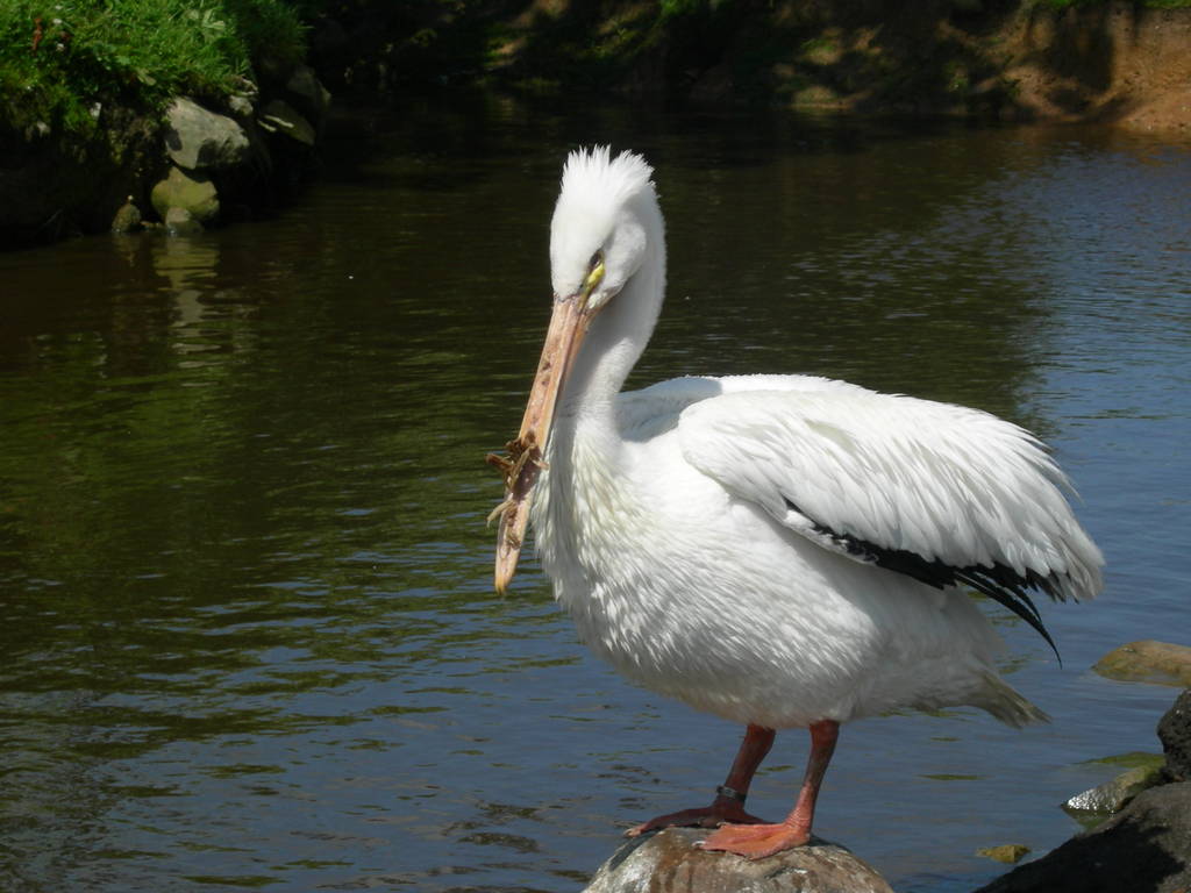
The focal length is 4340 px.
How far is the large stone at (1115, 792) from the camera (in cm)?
580.0
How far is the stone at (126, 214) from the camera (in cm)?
1280.0
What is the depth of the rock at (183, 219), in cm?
1355.0
